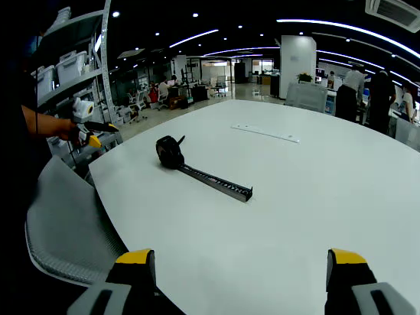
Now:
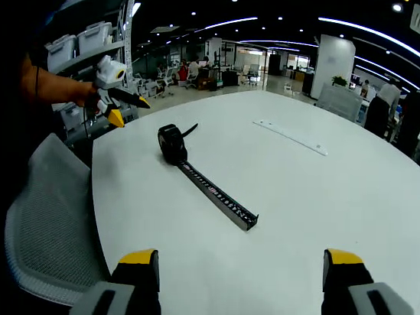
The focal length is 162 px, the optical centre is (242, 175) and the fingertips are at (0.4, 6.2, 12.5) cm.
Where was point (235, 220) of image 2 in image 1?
[235, 196]
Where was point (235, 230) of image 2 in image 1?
[235, 203]
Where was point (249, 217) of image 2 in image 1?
[245, 191]
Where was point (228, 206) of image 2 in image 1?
[227, 187]
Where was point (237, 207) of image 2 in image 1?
[235, 186]
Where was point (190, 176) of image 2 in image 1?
[190, 174]
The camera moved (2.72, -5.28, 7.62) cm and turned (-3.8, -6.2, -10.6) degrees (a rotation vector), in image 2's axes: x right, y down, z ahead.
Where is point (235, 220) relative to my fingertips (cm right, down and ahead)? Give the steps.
In image 1: (235, 196)
Lens distortion: small
Without the rotation = (235, 196) rotated by (3.8, 6.2, 10.6) degrees = (250, 185)
Parallax in y = 185 − 220 = -35 px
Pixels from centre = 185 − 175 = 10 px
Depth = (focal length × move down − pixels from centre × move ahead) ÷ parallax = (162 × (-5.28) − 10 × 7.62) ÷ (-35) = (-855.36 − 76.2) ÷ (-35) = -931.56 ÷ (-35) = 26.6 cm
Right of the camera ≈ -1.2 cm
Down from the camera ≈ 7.6 cm
From the fingertips = (right, down, depth) − fingertips = (-1.2, 7.6, 26.6) − (0.4, 6.2, 12.5) = (-1.6, 1.4, 14.1) cm
Would the fingertips close on that exact spot? no
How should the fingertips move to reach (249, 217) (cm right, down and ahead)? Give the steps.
In image 1: (245, 191)
Lens distortion: small
Without the rotation = (245, 191) rotated by (3.8, 6.2, 10.6) degrees = (260, 182)
Parallax in y = 182 − 217 = -35 px
Pixels from centre = 182 − 175 = 7 px
Depth = (focal length × move down − pixels from centre × move ahead) ÷ parallax = (162 × (-5.28) − 7 × 7.62) ÷ (-35) = (-855.36 − 53.34) ÷ (-35) = -908.7 ÷ (-35) = 26.0 cm
Right of the camera ≈ 1.1 cm
Down from the camera ≈ 6.9 cm
From the fingertips = (right, down, depth) − fingertips = (1.1, 6.9, 26.0) − (0.4, 6.2, 12.5) = (0.7, 0.7, 13.5) cm
Would the fingertips close on that exact spot? no
